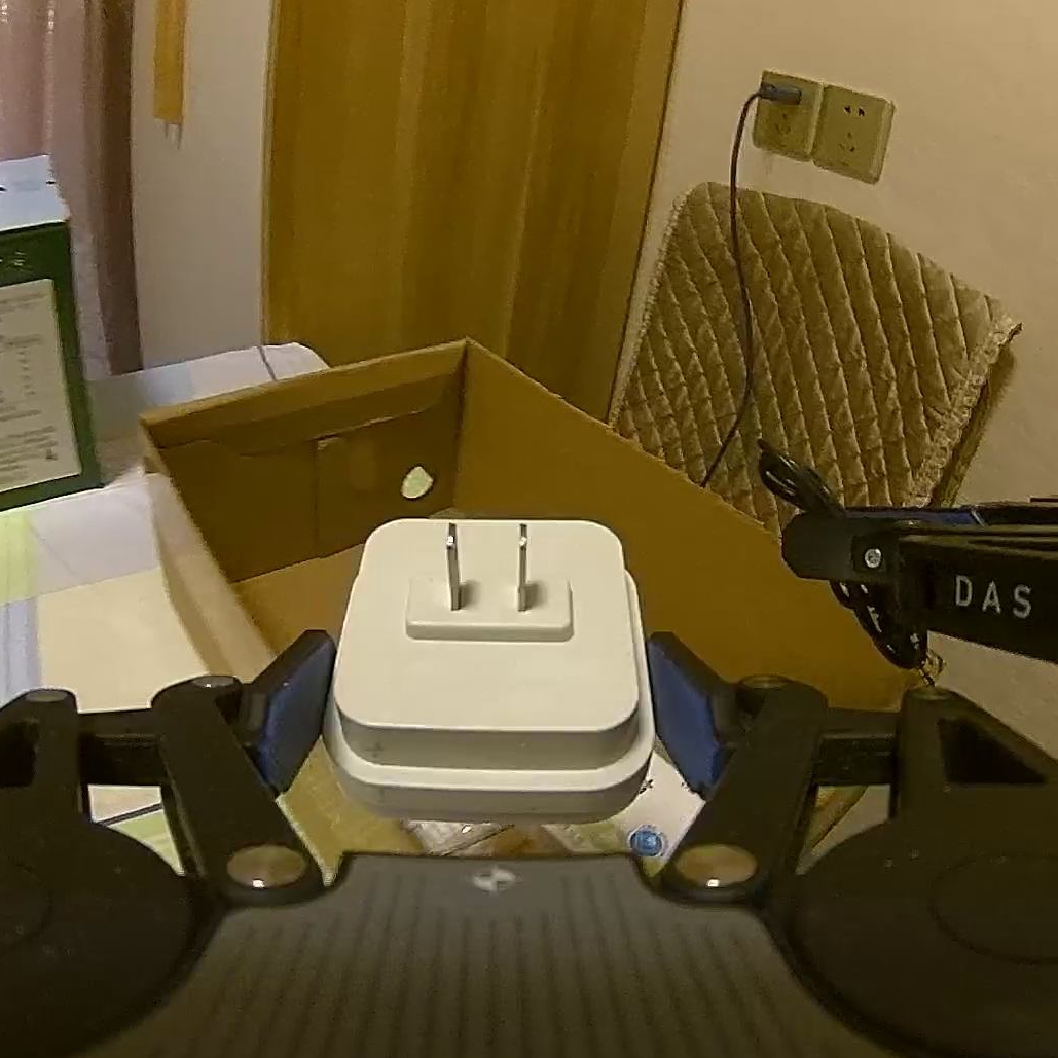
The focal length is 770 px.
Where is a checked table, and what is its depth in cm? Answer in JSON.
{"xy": [16, 584], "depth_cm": 41.9}
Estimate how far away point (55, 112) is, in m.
1.09
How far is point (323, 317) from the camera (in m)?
0.76
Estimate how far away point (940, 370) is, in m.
0.61
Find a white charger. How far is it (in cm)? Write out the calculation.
Position in the image: (487, 657)
Edges: (334, 668), (648, 674)
Size in the image = sqrt((648 - 334)^2 + (674 - 668)^2) = 314 px
Real size ≈ 5.6 cm
Distance from the camera = focal length * real size / size in the image = 770 * 5.6 / 314 = 13.7 cm
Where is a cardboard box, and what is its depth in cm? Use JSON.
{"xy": [520, 442], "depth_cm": 45.9}
